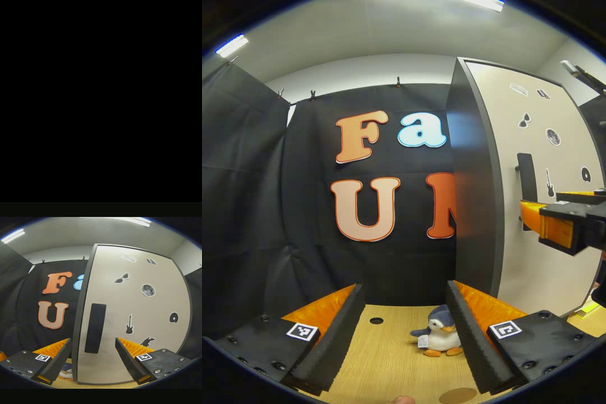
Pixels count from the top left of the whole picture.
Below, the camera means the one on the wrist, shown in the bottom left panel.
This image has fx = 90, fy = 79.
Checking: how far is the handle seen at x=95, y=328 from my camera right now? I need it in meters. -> 0.184 meters
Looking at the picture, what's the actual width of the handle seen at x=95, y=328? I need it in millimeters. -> 32 millimeters
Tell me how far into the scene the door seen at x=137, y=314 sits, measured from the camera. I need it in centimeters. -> 20.4 centimeters
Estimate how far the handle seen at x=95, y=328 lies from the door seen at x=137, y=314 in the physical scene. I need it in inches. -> 4.4 inches
